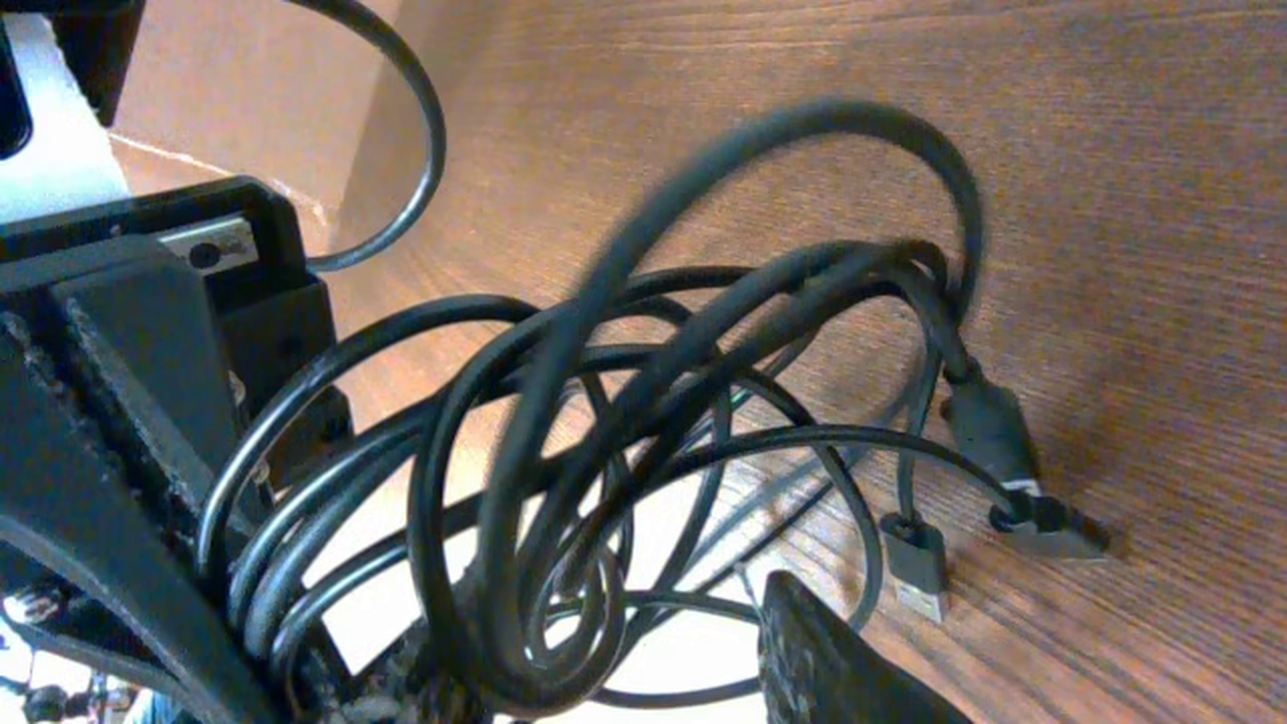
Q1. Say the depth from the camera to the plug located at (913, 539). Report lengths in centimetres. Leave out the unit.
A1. 15.6

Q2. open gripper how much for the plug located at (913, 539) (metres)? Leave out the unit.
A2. 0.013

